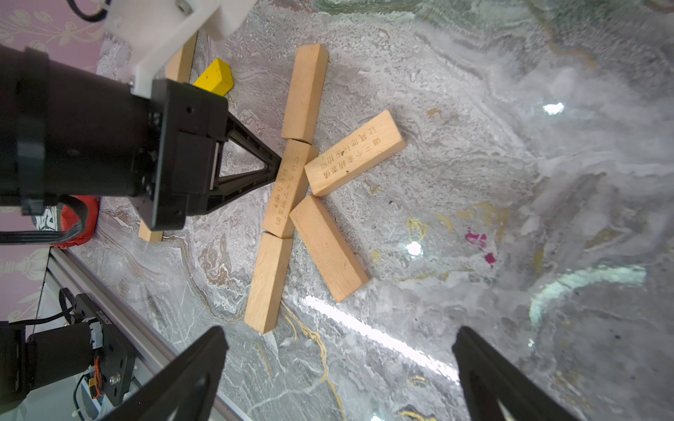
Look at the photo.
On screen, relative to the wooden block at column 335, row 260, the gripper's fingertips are lower.
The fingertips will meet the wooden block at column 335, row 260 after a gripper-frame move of 0.002 m left, 0.020 m down and 0.073 m forward.
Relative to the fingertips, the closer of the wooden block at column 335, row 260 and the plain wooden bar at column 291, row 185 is the wooden block.
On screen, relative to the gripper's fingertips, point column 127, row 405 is lower.
